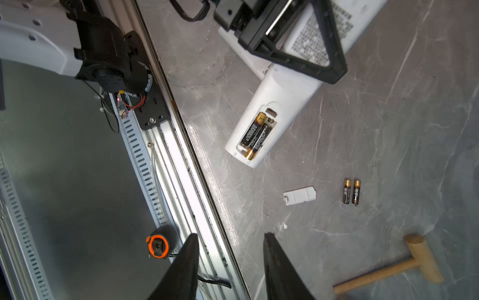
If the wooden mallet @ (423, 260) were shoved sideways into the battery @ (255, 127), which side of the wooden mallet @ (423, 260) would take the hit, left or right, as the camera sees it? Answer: left
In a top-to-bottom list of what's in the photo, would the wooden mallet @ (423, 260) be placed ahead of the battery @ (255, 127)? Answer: no
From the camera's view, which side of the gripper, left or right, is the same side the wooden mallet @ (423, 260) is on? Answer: right
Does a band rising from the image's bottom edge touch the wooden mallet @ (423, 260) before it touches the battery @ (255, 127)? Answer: yes
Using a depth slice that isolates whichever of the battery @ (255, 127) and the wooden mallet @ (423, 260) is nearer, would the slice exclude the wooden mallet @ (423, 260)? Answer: yes
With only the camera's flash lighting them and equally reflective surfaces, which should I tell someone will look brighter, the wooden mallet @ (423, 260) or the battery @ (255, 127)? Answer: the battery
